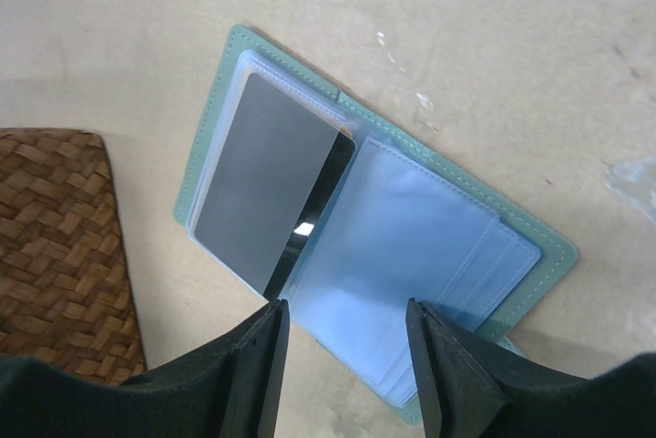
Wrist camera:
How far to the left or right of where the gripper is pointing is the small grey-green card holder located at (558, 250)? Use inches. Answer: right 2.8
